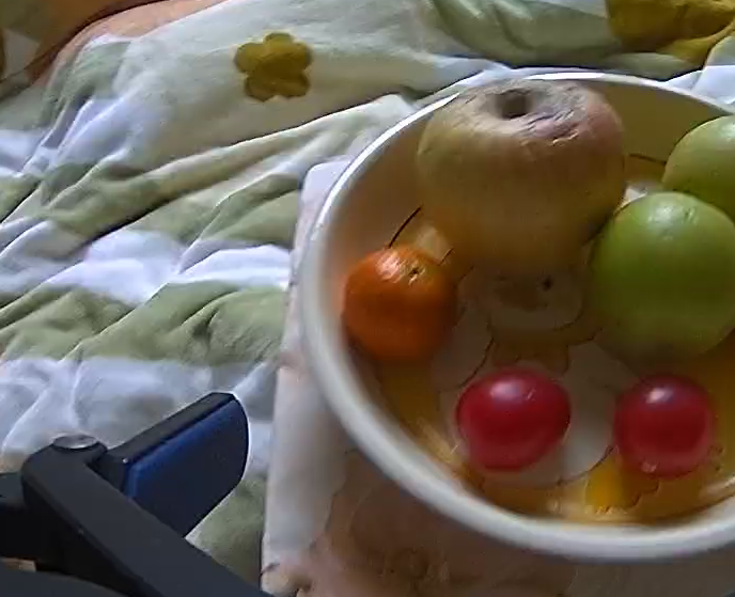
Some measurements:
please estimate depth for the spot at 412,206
Roughly 28.9 centimeters
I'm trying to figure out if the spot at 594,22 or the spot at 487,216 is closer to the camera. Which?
The spot at 487,216
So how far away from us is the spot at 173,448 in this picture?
Roughly 12.0 centimeters
